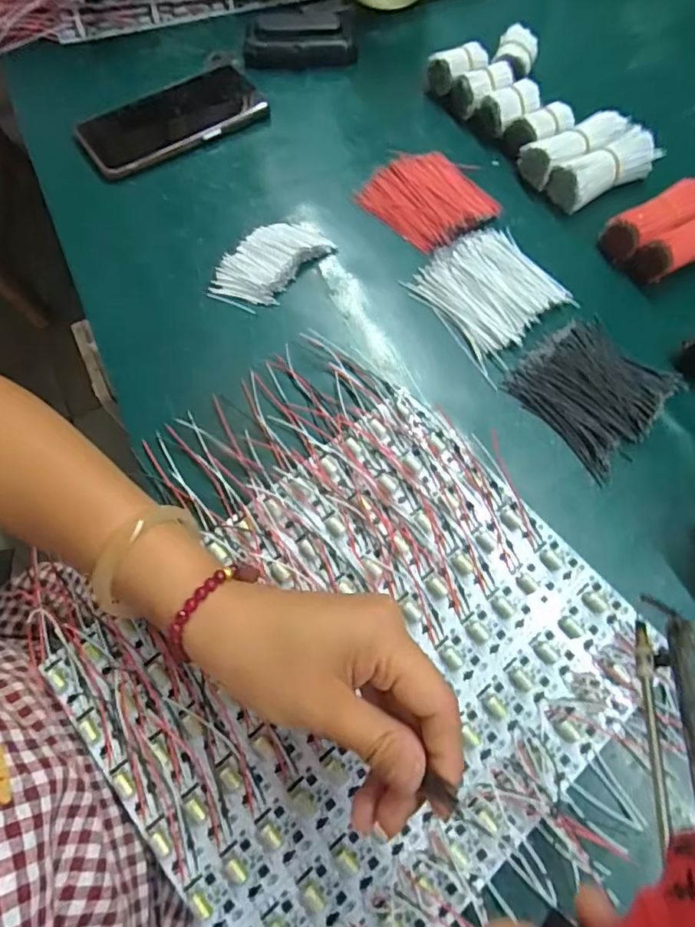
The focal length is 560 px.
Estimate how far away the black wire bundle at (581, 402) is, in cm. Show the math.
Endpoints: (537, 342), (644, 437)
Actual span ≈ 10.3 cm
Apparent span = √((644 - 537)² + (437 - 342)²) = 143 px
Distance from the camera = focal length × actual span / apparent span = 560 × 10.3 / 143 = 40.3 cm
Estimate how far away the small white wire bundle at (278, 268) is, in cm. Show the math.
Endpoints: (225, 299), (309, 227)
Actual span ≈ 8.8 cm
Apparent span = √((309 - 225)² + (299 - 227)²) = 111 px
Distance from the camera = focal length × actual span / apparent span = 560 × 8.8 / 111 = 44.4 cm
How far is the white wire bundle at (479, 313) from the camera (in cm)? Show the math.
Endpoints: (436, 250), (522, 345)
Actual span ≈ 9.9 cm
Apparent span = √((522 - 436)² + (345 - 250)²) = 128 px
Distance from the camera = focal length × actual span / apparent span = 560 × 9.9 / 128 = 43.3 cm
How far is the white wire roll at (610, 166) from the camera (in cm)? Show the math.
Endpoints: (547, 198), (654, 143)
Actual span ≈ 10.2 cm
Apparent span = √((654 - 547)² + (198 - 143)²) = 120 px
Distance from the camera = focal length × actual span / apparent span = 560 × 10.2 / 120 = 47.6 cm
